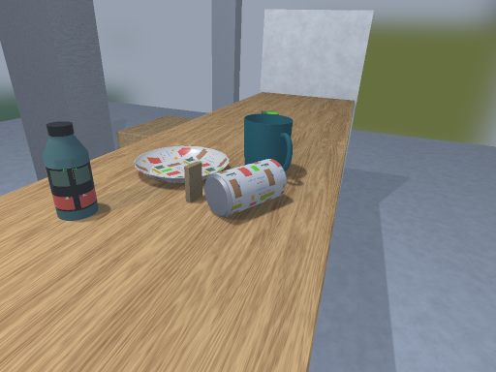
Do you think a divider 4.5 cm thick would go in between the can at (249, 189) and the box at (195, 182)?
No
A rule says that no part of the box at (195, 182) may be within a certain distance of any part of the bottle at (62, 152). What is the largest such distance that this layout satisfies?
13.0 cm
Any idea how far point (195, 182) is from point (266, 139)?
15.8 cm
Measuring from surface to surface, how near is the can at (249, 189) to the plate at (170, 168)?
6.1 cm
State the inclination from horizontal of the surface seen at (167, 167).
0 deg
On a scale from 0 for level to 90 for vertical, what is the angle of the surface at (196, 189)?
90 deg
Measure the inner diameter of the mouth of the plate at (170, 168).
18.2 cm
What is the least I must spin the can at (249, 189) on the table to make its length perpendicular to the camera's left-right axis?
47 deg
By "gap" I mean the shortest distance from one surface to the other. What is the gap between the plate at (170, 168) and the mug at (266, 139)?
3.1 cm
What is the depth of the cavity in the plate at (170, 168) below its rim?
2.1 cm
